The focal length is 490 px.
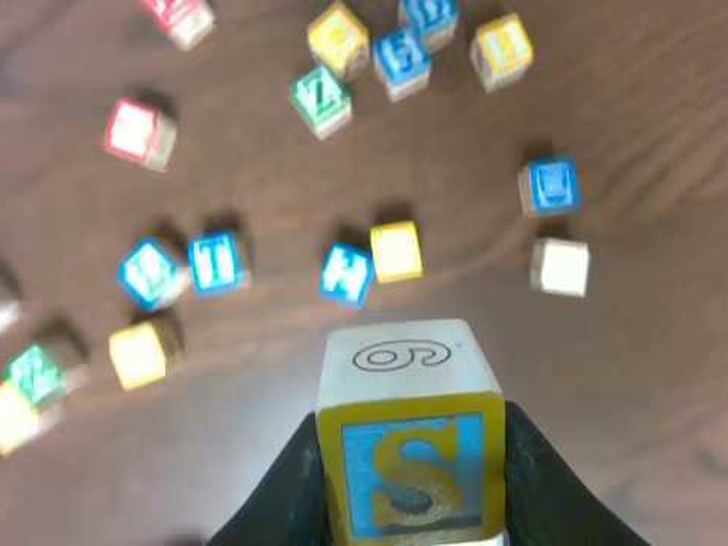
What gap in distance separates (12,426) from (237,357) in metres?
0.14

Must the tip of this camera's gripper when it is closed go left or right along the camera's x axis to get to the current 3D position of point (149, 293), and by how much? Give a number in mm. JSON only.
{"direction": "left", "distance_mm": 146}

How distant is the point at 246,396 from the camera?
362mm

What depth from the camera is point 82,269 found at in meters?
0.36

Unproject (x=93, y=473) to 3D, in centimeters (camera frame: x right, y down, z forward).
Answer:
(-19.3, 14.4, 36.8)

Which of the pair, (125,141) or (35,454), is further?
(35,454)

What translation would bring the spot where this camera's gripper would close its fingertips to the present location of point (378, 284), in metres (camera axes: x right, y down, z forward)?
(0.004, -0.026, 0.262)

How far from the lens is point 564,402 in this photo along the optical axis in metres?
0.35

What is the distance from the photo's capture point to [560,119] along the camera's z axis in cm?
35.0

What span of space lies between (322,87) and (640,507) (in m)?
0.38

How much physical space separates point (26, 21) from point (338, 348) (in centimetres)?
40.3

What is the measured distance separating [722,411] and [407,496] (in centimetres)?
38.1

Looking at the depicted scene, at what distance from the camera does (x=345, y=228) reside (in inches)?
14.05

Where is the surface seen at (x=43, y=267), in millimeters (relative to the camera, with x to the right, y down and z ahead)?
(-227, -4, 366)

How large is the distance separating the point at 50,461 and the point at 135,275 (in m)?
0.16

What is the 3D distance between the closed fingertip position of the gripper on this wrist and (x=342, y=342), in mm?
24

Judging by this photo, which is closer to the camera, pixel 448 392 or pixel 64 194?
pixel 448 392

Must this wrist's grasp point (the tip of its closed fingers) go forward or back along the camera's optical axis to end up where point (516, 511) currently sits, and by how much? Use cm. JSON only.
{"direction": "back", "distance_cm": 2.3}

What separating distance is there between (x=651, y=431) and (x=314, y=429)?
1.182 ft

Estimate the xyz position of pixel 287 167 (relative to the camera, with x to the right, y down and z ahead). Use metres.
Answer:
(-0.054, -0.076, 0.358)

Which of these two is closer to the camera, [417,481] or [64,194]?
[417,481]

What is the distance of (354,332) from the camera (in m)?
0.10

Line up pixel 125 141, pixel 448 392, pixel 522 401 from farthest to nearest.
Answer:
pixel 522 401, pixel 125 141, pixel 448 392

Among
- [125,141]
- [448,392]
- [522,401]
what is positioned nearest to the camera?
[448,392]

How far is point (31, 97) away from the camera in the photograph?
365 millimetres

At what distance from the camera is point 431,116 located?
353 millimetres

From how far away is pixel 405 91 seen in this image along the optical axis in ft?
1.14
